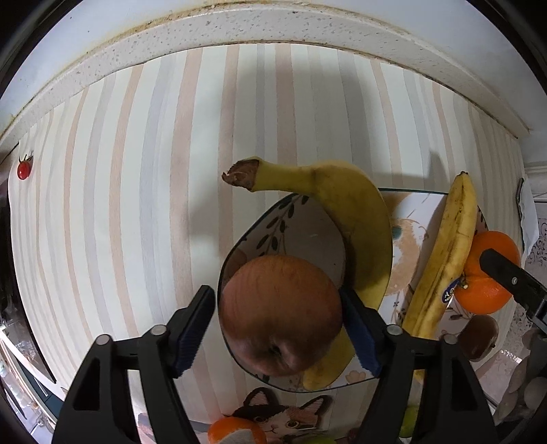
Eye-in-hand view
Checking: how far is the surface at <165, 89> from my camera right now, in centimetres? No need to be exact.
approx. 13 centimetres
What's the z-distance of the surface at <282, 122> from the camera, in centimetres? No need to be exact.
approx. 14 centimetres
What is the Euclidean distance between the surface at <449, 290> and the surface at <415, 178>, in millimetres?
approx. 102 millimetres
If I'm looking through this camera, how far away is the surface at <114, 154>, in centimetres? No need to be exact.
approx. 13 centimetres
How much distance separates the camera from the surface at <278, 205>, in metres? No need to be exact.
approx. 0.12 metres
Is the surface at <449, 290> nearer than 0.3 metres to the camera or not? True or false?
true
